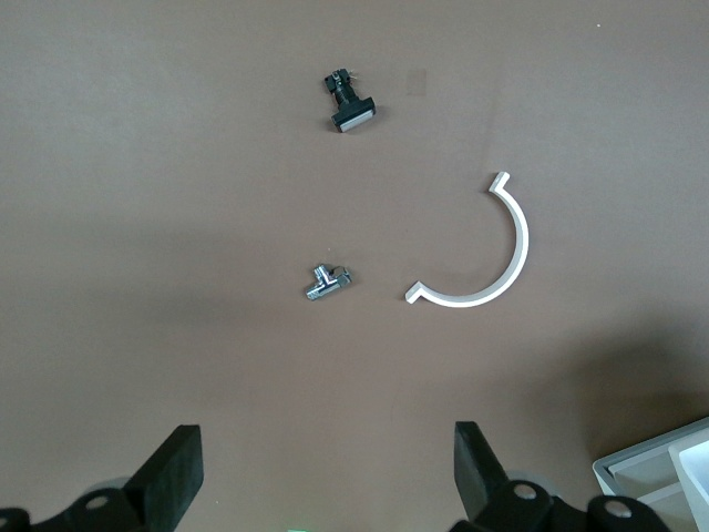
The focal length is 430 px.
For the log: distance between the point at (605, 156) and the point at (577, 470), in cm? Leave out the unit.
43.2

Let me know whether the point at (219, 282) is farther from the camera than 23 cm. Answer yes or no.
yes

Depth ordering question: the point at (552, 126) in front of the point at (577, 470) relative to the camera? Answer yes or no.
yes

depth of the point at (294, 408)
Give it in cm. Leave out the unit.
58.9

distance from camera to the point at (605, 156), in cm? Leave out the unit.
51.4

